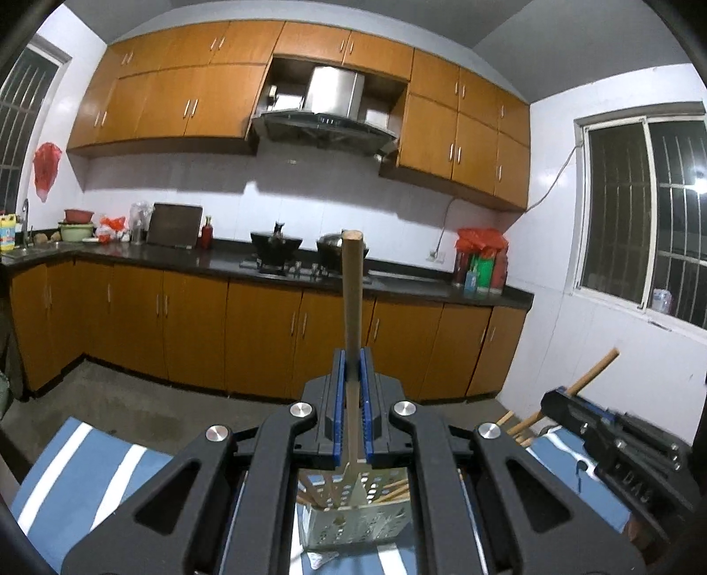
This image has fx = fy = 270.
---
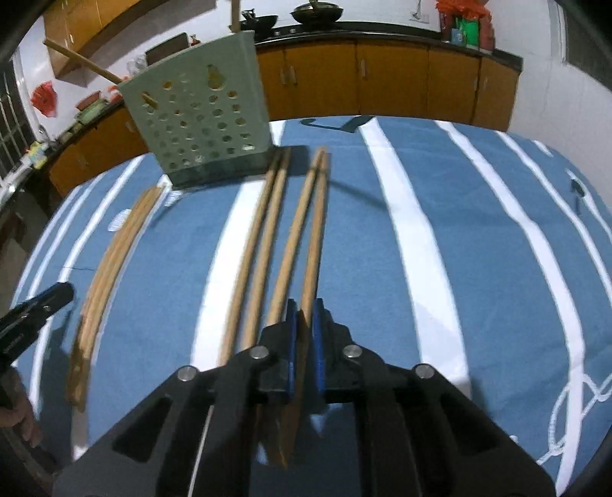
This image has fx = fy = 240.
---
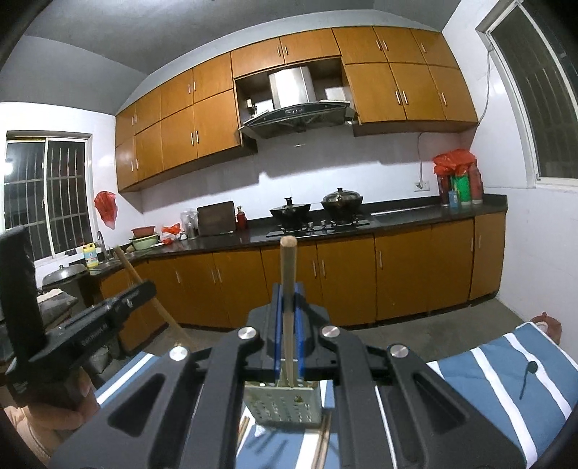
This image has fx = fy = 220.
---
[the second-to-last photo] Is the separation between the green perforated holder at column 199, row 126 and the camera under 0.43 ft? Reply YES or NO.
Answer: NO
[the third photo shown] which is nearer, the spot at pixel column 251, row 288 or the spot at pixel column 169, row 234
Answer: spot at pixel column 251, row 288
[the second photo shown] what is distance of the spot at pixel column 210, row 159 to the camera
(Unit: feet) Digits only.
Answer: 0.7
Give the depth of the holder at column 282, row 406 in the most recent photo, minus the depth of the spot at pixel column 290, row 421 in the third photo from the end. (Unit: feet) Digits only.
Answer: 0.7
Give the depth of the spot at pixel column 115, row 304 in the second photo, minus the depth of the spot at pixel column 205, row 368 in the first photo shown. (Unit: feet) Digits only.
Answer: -3.9
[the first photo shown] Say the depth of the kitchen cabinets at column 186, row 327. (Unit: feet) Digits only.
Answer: 4.1
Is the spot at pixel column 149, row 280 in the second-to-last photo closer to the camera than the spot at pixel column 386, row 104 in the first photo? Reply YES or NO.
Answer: YES
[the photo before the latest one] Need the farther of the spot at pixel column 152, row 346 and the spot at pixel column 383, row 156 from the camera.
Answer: spot at pixel column 383, row 156
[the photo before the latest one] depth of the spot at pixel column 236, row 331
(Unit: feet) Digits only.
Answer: 0.4
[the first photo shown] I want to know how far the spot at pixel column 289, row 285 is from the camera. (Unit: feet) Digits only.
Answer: 4.3
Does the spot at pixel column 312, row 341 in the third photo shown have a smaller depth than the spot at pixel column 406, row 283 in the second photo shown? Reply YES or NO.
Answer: YES
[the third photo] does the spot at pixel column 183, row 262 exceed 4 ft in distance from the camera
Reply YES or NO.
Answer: YES
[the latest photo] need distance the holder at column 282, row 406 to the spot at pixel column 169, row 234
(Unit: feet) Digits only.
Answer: 7.5
